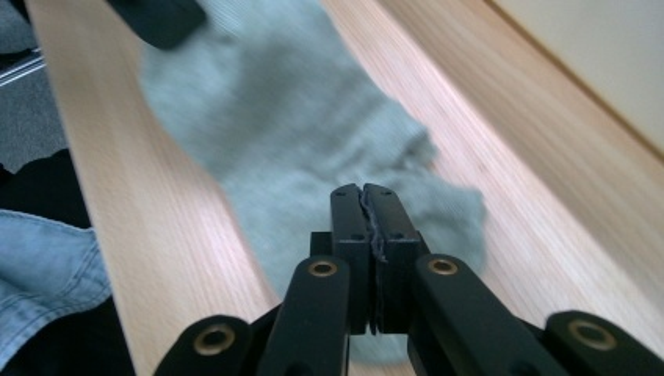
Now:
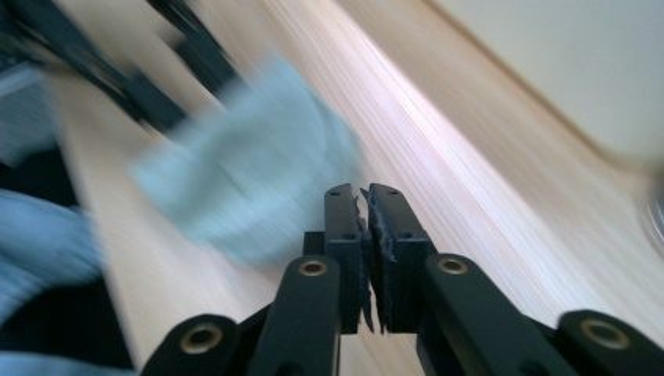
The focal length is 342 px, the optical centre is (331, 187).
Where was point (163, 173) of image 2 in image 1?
moved
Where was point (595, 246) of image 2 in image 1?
out of view
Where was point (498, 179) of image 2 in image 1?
[594, 248]
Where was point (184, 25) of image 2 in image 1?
moved
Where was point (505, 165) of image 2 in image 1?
[602, 230]
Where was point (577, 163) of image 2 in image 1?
out of view
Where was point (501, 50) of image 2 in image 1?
[599, 82]
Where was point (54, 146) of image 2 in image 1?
[66, 155]
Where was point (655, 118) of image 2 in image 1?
out of view
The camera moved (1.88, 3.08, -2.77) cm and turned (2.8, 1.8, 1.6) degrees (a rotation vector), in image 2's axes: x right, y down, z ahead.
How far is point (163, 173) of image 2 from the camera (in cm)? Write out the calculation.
Match in image 1: it moved, so can't triangulate
Depth by eye ~ 13.4 cm
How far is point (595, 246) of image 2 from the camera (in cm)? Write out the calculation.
Match in image 1: out of view, so can't triangulate
Depth by eye ~ 14.3 cm
